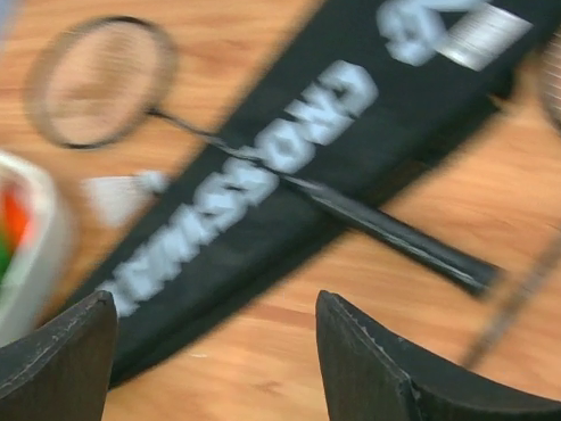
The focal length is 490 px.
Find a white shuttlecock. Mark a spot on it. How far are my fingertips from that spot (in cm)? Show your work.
Where the fingertips would meet: pixel (196, 303), depth ≈ 14.9 cm
White shuttlecock: pixel (118, 195), depth ≈ 51.9 cm
Ahead = object depth - fingertip depth = 51.9 - 14.9 = 37.0 cm
Right of the fingertips ≈ -9.7 cm
Down from the fingertips ≈ -7.0 cm
Straight-line distance = √(ahead² + right² + down²) = √(37.0² + (-9.7)² + (-7.0)²) = 38.9 cm
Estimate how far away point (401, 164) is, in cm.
43.9
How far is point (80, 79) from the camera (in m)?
0.67
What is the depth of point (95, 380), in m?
0.13
